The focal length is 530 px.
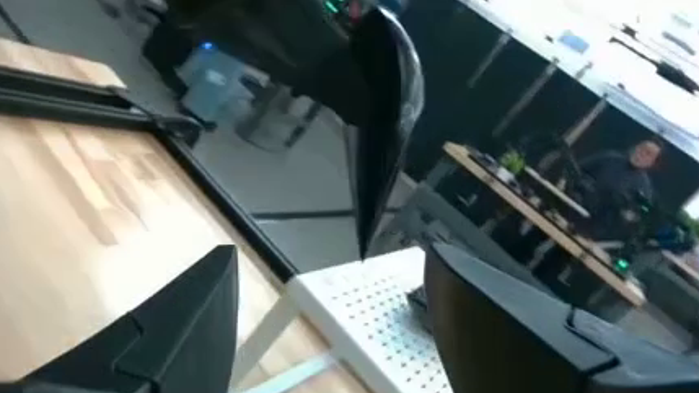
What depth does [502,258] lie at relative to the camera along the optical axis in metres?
3.14

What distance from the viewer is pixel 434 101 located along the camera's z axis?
4.72 metres

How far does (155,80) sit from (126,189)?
9.997 ft

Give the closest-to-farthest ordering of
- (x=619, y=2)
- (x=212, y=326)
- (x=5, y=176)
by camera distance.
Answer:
(x=212, y=326) → (x=5, y=176) → (x=619, y=2)

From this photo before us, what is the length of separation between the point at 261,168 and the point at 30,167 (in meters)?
2.88

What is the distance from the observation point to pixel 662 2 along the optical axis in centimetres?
409.4

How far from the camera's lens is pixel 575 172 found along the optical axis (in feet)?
11.07

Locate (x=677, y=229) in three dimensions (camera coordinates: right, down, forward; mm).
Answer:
(2148, 211, 3729)

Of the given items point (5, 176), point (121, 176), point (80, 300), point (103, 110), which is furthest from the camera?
point (103, 110)

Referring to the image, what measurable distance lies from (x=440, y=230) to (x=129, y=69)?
7.366ft

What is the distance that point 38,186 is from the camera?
47.2 centimetres

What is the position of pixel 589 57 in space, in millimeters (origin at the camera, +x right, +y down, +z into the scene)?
(1859, -1087, 4314)

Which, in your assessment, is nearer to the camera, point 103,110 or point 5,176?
point 5,176

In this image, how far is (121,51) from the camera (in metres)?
3.35

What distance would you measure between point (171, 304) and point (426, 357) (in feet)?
0.97

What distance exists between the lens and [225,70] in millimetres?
3548

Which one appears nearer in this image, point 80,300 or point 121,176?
point 80,300

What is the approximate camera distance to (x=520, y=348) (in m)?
0.07

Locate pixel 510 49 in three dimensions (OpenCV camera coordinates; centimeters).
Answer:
(132.1, -121.6, 450.6)

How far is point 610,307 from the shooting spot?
2.96 metres

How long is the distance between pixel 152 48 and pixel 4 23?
104.1 cm

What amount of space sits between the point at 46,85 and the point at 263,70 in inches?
20.21

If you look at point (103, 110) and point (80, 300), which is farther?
point (103, 110)
